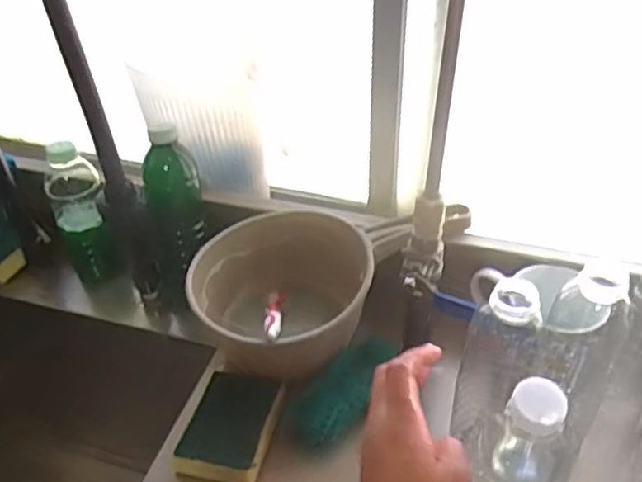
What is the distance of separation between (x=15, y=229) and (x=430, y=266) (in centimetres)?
46.5

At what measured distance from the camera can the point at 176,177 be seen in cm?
65.4

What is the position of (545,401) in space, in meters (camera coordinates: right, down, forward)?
(0.131, 0.093, 0.371)

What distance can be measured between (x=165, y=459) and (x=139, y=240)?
237mm

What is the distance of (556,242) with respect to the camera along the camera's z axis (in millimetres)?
642

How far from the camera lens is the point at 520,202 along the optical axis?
647 millimetres

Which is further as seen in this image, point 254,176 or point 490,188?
point 254,176

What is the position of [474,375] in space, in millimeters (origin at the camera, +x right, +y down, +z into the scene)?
(139, 122, 574)

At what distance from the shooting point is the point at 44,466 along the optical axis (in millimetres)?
905

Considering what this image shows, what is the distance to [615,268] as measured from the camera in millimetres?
458

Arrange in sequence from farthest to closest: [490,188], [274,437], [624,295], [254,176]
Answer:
[254,176] > [490,188] > [274,437] > [624,295]

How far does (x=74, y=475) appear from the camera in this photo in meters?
0.899

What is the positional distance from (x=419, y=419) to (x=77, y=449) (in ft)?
2.332

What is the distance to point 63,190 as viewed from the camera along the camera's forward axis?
0.687 meters

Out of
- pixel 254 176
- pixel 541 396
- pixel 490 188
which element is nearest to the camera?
pixel 541 396

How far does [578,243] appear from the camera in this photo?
63.6cm

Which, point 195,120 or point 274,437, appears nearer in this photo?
point 274,437

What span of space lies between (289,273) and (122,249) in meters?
0.188

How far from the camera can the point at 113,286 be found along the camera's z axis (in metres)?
0.751

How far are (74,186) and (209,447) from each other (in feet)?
1.061

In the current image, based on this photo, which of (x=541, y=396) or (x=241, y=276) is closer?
(x=541, y=396)

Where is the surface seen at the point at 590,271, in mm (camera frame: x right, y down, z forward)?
(196, 23, 463)
